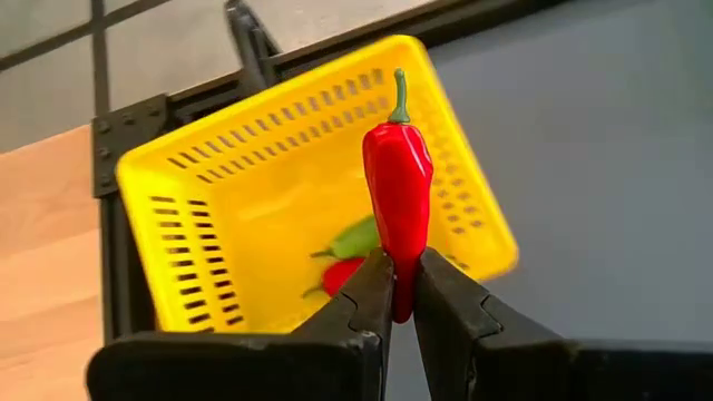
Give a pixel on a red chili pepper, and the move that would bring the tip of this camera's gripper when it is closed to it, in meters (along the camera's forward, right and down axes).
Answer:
(398, 189), offset (-0.016, 0.000, -0.023)

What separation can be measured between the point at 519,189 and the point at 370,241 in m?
0.089

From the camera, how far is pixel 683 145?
19.2 centimetres

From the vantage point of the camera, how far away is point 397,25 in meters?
0.231

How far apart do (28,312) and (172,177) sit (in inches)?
6.78

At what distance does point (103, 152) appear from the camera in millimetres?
243

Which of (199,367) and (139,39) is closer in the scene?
(199,367)

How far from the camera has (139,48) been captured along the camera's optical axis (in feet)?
4.587

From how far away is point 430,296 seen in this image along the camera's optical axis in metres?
0.078

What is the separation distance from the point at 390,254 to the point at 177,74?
1.497 metres

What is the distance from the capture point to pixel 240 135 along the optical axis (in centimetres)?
18.6

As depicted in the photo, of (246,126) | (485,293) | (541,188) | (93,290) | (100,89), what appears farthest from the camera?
(100,89)

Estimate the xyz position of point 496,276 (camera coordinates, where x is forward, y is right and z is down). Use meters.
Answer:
(0.195, 0.074, 0.039)

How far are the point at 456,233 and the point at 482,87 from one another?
0.098 metres

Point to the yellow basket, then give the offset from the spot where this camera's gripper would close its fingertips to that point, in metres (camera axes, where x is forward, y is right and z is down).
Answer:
[213,212], offset (0.107, -0.098, -0.014)

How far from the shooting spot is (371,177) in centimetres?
9.6

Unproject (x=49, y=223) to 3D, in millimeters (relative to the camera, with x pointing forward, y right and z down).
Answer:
(267, -232, 14)

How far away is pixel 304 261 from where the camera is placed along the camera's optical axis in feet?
0.692

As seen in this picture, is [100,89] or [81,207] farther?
[100,89]
